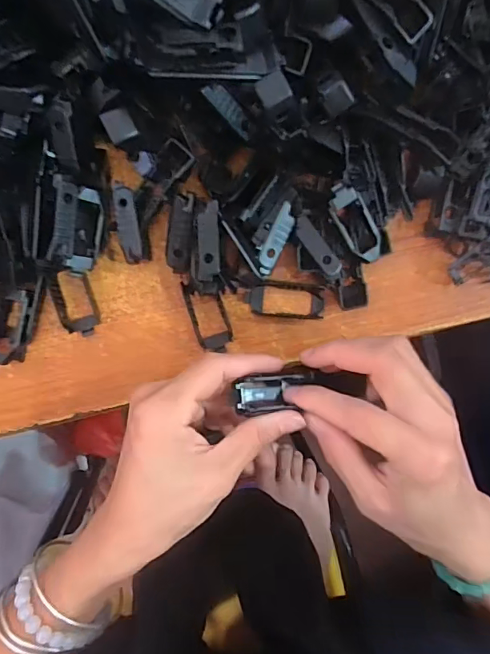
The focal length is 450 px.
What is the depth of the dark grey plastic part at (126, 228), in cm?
27.2
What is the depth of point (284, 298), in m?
0.29
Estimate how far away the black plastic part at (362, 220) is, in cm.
27.5
